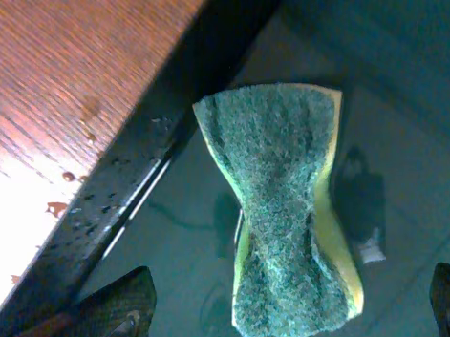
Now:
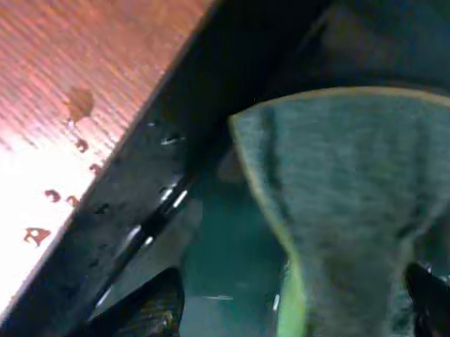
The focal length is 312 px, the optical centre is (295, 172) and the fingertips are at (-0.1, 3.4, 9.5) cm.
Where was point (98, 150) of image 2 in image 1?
[103, 140]
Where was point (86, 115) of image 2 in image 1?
[95, 116]
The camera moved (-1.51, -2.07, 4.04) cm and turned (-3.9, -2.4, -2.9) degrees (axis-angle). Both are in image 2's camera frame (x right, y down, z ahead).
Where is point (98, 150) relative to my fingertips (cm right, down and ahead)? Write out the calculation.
In image 1: (103, 140)
Lens distortion: small
Without the rotation = (103, 140) rotated by (3.9, 2.4, 2.9) degrees = (121, 110)
Parallax in y = 110 - 150 = -40 px
Pixels from centre = 110 - 172 = -62 px
Depth = (focal length * move down - pixels from centre * move ahead) / parallax = (312 * (-2.07) - (-62) * 4.04) / (-40) = (-645.84 - (-250.48)) / (-40) = -395.36 / (-40) = 9.9 cm
Right of the camera = (x - centre x) * depth / focal length = (98 - 295) * 9.9 / 312 = -6.3 cm
Down from the camera = (y - centre y) * depth / focal length = (150 - 172) * 9.9 / 312 = -0.7 cm
Offset = (right, down, depth) - fingertips = (-6.3, -0.7, 9.9) - (-0.1, 3.4, 9.5) = (-6.2, -4.1, 0.4) cm
Would closing now pinch that exact spot? no
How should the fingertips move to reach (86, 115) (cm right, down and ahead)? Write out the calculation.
In image 1: (95, 116)
Lens distortion: small
Without the rotation = (95, 116) rotated by (3.9, 2.4, 2.9) degrees = (114, 86)
Parallax in y = 86 - 115 = -29 px
Pixels from centre = 86 - 172 = -86 px
Depth = (focal length * move down - pixels from centre * move ahead) / parallax = (312 * (-2.07) - (-86) * 4.04) / (-29) = (-645.84 - (-347.44)) / (-29) = -298.4 / (-29) = 10.3 cm
Right of the camera = (x - centre x) * depth / focal length = (86 - 295) * 10.3 / 312 = -6.9 cm
Down from the camera = (y - centre y) * depth / focal length = (115 - 172) * 10.3 / 312 = -1.9 cm
Offset = (right, down, depth) - fingertips = (-6.9, -1.9, 10.3) - (-0.1, 3.4, 9.5) = (-6.8, -5.3, 0.8) cm
Would closing now pinch that exact spot? no
